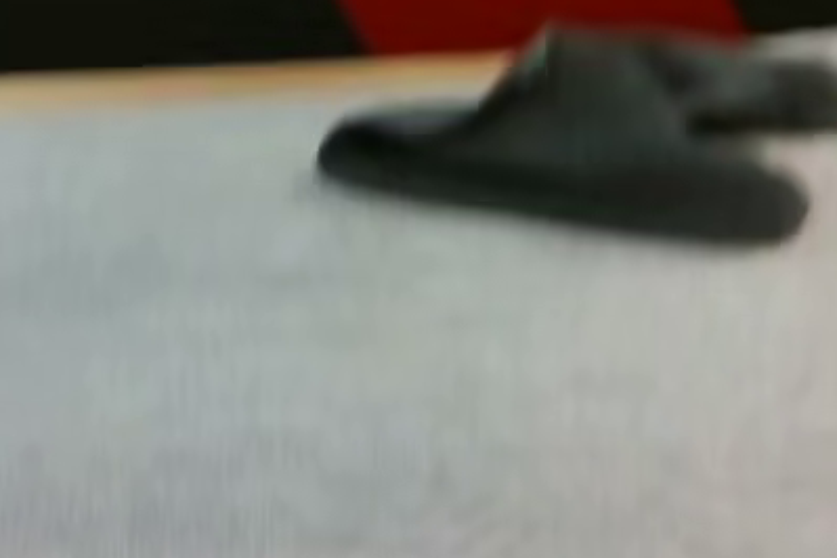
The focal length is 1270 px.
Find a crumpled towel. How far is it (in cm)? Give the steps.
Position in the image: (592, 145)
Edge pixels: (582, 226), (604, 30)
Size in pixels = √((604 − 582)² + (226 − 30)²) = 197 px
Physical size ≈ 9.5 cm
Distance = focal length × physical size ÷ size in pixels = 1270 × 9.5 ÷ 197 = 61.2 cm
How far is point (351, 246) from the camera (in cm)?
62.8
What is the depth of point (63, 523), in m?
0.511
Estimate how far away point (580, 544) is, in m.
0.464
